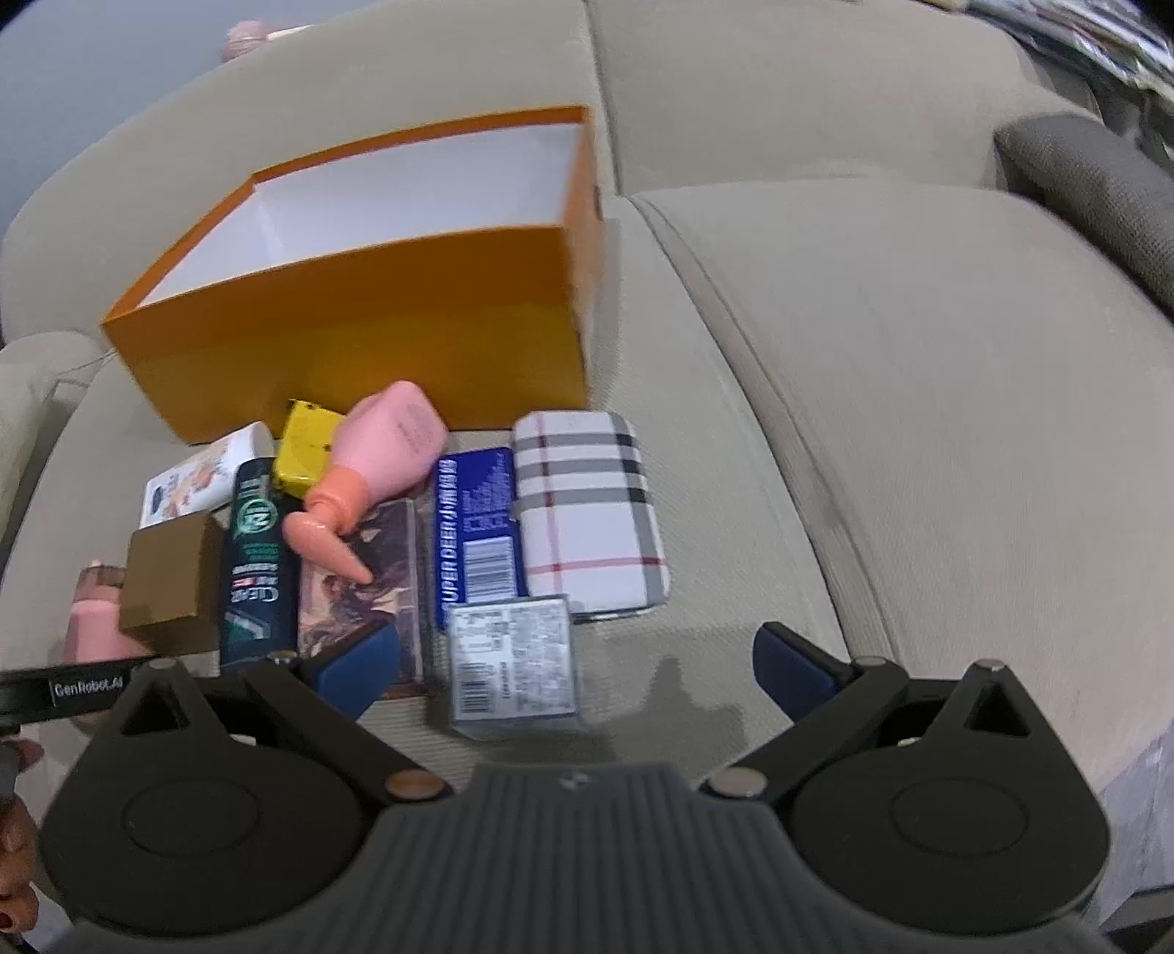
the plaid case grip opening - 6 cm
proximity winner the orange box located at [438, 256] vs the white bottle - the orange box
distance camera to the blue box located at [475, 538] - 24 cm
viewer distance to the plaid case - 23 cm
